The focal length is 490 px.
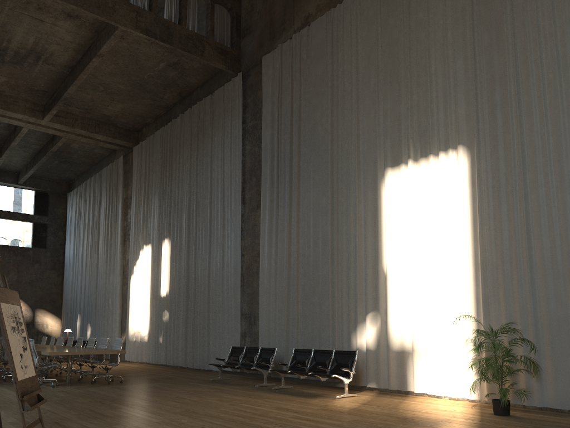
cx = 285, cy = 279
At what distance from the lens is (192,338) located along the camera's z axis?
15.2m

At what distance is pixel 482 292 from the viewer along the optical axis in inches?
315

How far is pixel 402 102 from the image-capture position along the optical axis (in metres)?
9.65

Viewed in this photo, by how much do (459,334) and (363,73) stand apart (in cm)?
590

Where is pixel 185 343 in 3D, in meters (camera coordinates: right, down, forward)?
(-3.17, 2.01, 15.51)

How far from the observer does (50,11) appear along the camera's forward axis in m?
12.6

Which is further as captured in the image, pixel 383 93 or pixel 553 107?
pixel 383 93

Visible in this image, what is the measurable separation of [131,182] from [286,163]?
1028 centimetres

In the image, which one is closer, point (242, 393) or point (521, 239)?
point (521, 239)

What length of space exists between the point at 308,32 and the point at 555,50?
250 inches

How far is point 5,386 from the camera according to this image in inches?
414

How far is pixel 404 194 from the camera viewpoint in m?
9.46

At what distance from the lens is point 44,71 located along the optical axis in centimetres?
1546

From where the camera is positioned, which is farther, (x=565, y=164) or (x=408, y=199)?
(x=408, y=199)

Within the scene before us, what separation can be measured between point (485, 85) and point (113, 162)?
17552 millimetres

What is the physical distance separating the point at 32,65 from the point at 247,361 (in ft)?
38.4

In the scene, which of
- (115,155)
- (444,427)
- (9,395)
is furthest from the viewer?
(115,155)

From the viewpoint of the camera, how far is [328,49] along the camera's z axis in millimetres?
11352

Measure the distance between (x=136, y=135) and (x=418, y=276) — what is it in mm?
15122

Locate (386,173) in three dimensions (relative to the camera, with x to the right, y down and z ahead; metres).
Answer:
(2.03, -2.13, 9.77)

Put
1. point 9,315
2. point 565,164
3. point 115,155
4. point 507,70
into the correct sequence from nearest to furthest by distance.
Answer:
point 9,315 < point 565,164 < point 507,70 < point 115,155

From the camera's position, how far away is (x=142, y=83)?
53.1 ft

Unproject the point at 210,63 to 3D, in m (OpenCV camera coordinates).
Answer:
(-2.14, -6.17, 13.96)
